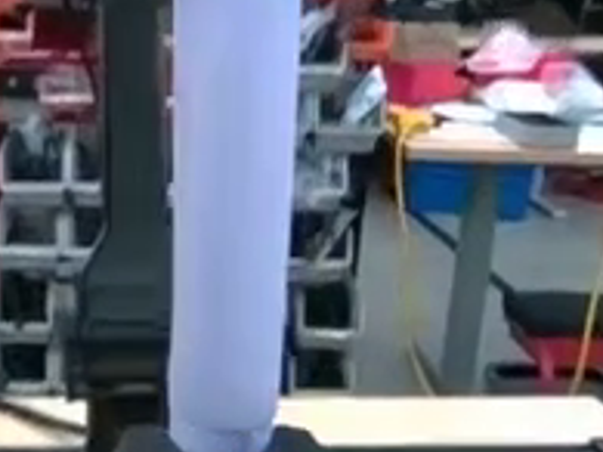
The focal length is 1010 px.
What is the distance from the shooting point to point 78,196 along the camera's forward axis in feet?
6.87

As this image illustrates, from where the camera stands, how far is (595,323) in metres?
2.41

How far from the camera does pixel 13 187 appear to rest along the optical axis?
6.935ft

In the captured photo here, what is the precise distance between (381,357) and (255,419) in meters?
2.79

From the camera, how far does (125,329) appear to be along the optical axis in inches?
21.78

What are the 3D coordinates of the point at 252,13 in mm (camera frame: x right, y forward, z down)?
(-5, 90, -19)

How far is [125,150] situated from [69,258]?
160.5 cm

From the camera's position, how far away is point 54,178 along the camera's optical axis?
214.4cm

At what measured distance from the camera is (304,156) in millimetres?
2174

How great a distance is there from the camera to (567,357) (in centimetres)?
235.0

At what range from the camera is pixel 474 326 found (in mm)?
2703

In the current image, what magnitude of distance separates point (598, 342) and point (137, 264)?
1967mm

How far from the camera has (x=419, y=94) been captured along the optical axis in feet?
8.34

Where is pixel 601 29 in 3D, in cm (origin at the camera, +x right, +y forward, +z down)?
(123.8, 459.9, -82.4)

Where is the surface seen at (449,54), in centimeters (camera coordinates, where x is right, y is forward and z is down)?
(35.2, 262.5, -42.3)
